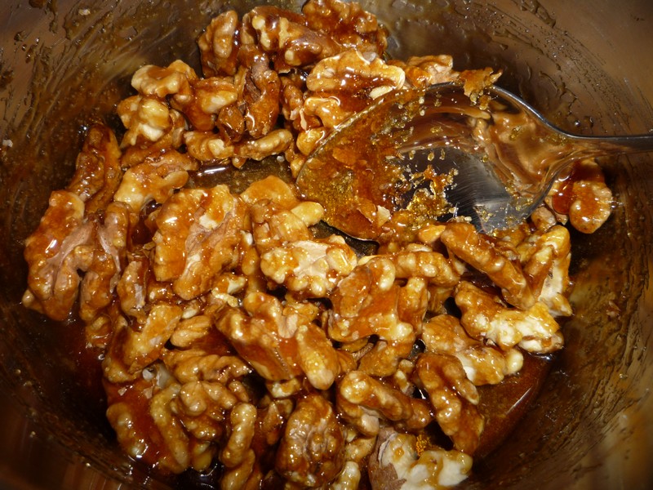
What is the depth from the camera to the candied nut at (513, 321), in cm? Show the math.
Edges: (456, 306), (562, 336)
True size across the view ≈ 3.1 cm
Apparent size = sqrt((562 - 456)^2 + (336 - 306)^2) = 110 px
Focal length ≈ 570 px
Distance from the camera = focal length * true size / apparent size = 570 * 3.1 / 110 = 16.1 cm
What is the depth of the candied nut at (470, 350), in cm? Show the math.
Edges: (423, 323), (517, 372)
True size across the view ≈ 3.1 cm
Apparent size = sqrt((517 - 423)^2 + (372 - 323)^2) = 106 px
Distance from the camera = focal length * true size / apparent size = 570 * 3.1 / 106 = 16.7 cm
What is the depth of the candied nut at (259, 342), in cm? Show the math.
Edges: (269, 295), (269, 381)
True size across the view ≈ 2.3 cm
Apparent size = 381 - 295 = 86 px
Distance from the camera = focal length * true size / apparent size = 570 * 2.3 / 86 = 15.2 cm
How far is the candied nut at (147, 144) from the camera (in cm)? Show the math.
Edges: (122, 167), (184, 119)
True size across the view ≈ 2.6 cm
Apparent size = sqrt((184 - 122)^2 + (167 - 119)^2) = 78 px
Distance from the camera = focal length * true size / apparent size = 570 * 2.6 / 78 = 19.0 cm
